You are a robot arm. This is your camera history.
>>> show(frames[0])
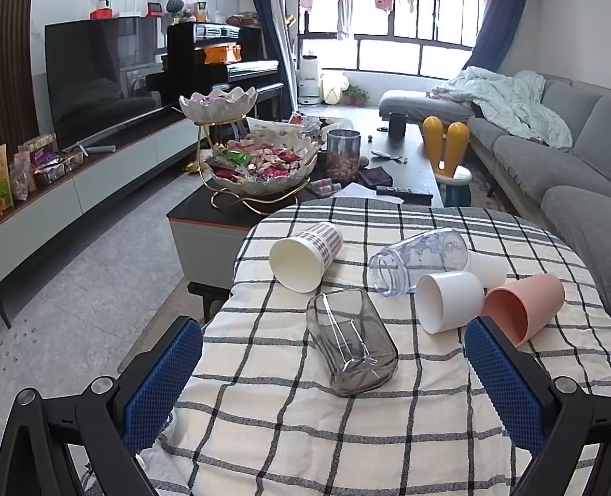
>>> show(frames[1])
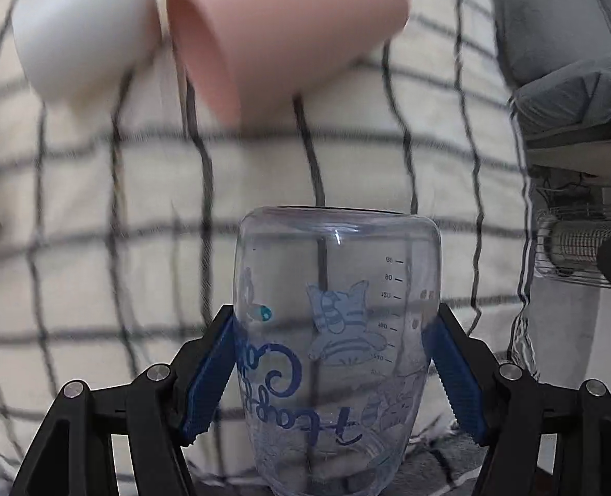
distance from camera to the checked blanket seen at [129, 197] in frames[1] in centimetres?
14.4cm
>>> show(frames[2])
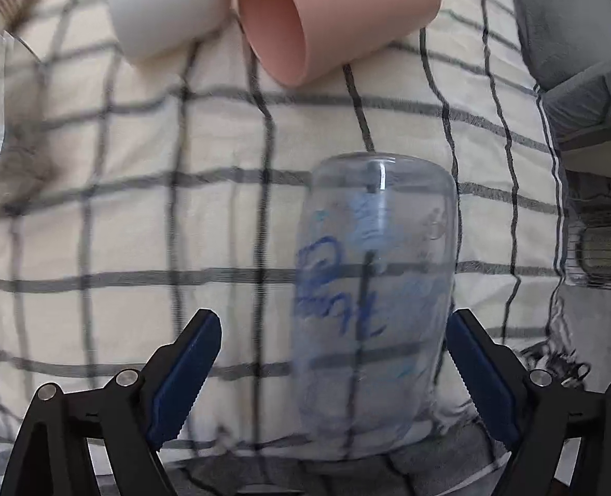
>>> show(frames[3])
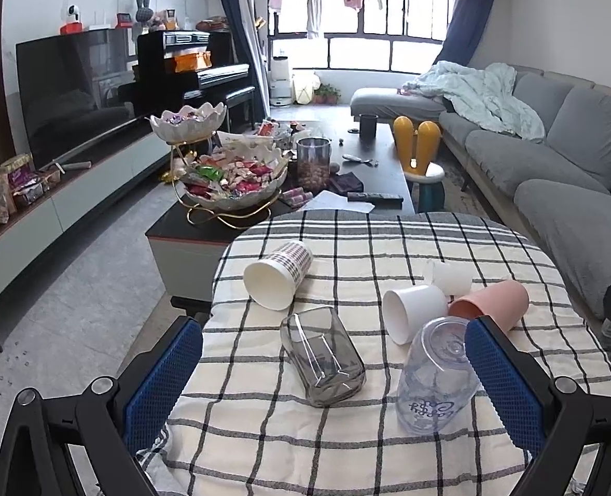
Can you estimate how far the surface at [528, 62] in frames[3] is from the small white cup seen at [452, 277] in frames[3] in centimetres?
304.5cm
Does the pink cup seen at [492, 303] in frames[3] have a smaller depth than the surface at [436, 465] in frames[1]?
no
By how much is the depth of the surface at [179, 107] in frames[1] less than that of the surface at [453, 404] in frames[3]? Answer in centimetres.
8.0cm
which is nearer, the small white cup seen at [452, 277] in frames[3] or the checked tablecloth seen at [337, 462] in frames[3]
the checked tablecloth
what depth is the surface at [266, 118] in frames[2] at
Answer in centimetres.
16.9cm
